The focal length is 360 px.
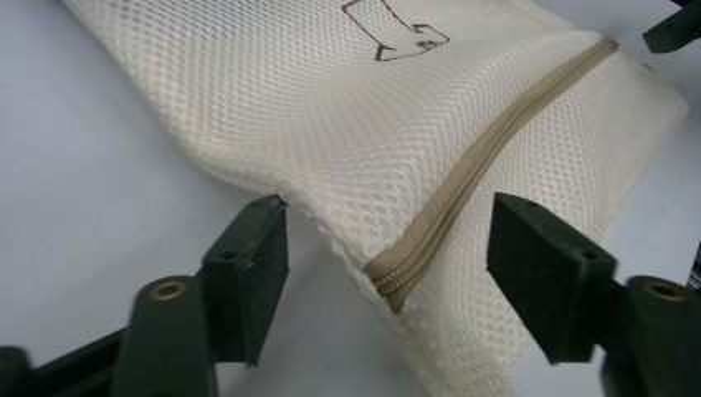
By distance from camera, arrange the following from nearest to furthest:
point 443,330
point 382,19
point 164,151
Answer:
point 443,330, point 164,151, point 382,19

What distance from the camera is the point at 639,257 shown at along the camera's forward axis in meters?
0.184

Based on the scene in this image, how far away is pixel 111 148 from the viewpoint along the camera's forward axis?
0.141 m

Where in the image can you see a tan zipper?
(488, 141)

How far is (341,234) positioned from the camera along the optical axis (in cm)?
9.4

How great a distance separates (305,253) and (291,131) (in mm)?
50

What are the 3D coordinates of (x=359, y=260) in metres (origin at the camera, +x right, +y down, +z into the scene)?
(0.002, 0.016, 0.094)

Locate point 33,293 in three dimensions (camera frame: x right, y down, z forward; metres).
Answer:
(-0.097, 0.029, 0.109)

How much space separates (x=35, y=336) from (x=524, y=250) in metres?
0.136

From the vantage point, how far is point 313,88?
0.572 feet

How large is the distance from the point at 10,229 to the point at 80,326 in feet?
0.139

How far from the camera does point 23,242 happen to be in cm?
11.6

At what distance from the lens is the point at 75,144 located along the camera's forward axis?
0.453 feet

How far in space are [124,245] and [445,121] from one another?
0.415 feet

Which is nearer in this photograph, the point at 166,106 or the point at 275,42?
the point at 166,106

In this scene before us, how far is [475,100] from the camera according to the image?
157mm

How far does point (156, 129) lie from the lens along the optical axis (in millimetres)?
150

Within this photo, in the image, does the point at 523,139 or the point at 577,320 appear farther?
the point at 523,139
